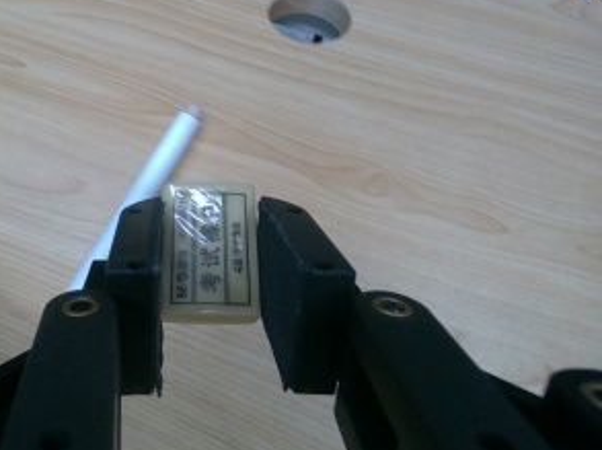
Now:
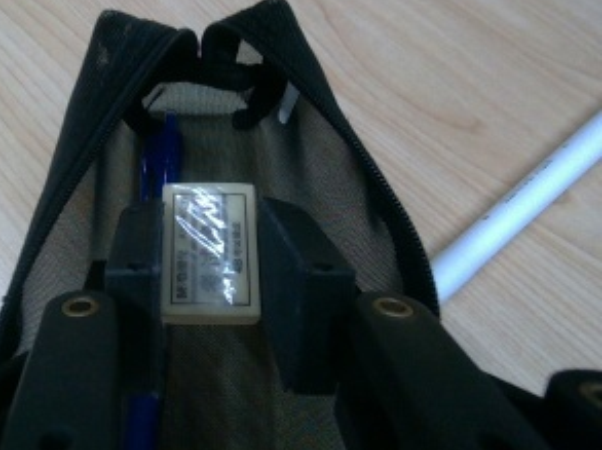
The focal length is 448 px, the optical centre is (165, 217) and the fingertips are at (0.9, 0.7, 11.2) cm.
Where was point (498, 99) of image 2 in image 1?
[92, 157]
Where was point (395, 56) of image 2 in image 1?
[4, 151]
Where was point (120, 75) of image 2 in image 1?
out of view
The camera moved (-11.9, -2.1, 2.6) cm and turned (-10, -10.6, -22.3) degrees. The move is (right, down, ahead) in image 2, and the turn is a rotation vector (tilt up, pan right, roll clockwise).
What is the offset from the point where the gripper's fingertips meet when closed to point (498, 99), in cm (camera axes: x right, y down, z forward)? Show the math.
In image 1: (92, 157)
Lens distortion: small
Corrected for the turn = (92, 157) rotated by (10, 10.6, 22.3) degrees = (217, 69)
Shift in x = 217 - 498 = -281 px
Pixels from centre = 217 - 165 = 52 px
Depth = (focal length × move right - pixels from centre × move ahead) / shift = (448 × (-11.9) - 52 × 2.6) / (-281) = (-5331.2 - 135.2) / (-281) = -5466.4 / (-281) = 19.5 cm
Right of the camera ≈ 14.7 cm
Down from the camera ≈ -5.1 cm
Offset = (right, down, depth) - fingertips = (14.7, -5.1, 19.5) - (0.9, 0.7, 11.2) = (13.8, -5.8, 8.3) cm
Between the fingers? no
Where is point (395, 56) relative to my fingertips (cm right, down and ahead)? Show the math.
In image 1: (4, 151)
Lens distortion: small
Corrected for the turn = (4, 151) rotated by (10, 10.6, 22.3) degrees = (137, 33)
Shift in x = 137 - 395 = -258 px
Pixels from centre = 137 - 165 = -28 px
Depth = (focal length × move right - pixels from centre × move ahead) / shift = (448 × (-11.9) - (-28) × 2.6) / (-258) = (-5331.2 - (-72.8)) / (-258) = -5258.4 / (-258) = 20.4 cm
Right of the camera = (x - centre x) × depth / focal length = (395 - 165) × 20.4 / 448 = 10.5 cm
Down from the camera = (y - centre y) × depth / focal length = (56 - 217) × 20.4 / 448 = -7.3 cm
Offset = (right, down, depth) - fingertips = (10.5, -7.3, 20.4) - (0.9, 0.7, 11.2) = (9.6, -8.0, 9.2) cm
Between the fingers? no
